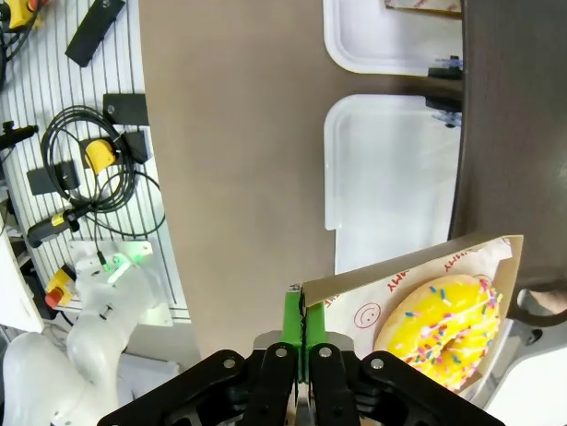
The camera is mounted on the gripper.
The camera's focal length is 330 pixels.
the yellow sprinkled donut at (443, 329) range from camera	15.3 cm
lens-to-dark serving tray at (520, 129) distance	24.4 cm
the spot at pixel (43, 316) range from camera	114.7 cm
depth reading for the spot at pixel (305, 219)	47.6 cm
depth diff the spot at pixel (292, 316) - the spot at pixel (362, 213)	-33.7 cm
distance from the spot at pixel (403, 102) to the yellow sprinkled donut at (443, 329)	30.4 cm
